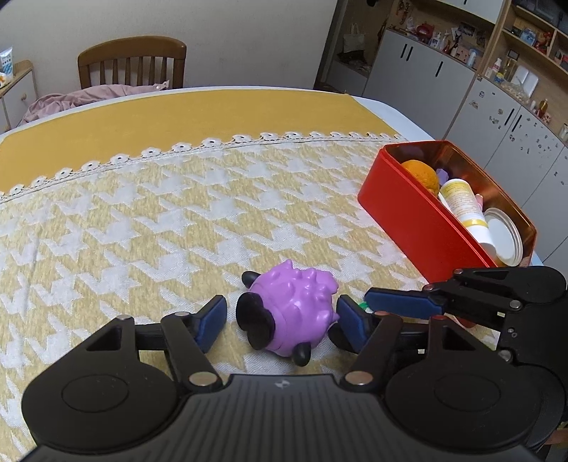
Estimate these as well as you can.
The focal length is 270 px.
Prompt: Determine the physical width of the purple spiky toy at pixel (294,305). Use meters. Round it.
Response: 0.05 meters

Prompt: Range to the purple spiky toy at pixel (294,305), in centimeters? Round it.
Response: 13 centimeters

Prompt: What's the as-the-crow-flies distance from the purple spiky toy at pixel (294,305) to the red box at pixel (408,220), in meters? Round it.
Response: 0.15 meters

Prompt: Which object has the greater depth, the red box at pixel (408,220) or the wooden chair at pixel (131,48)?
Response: The wooden chair

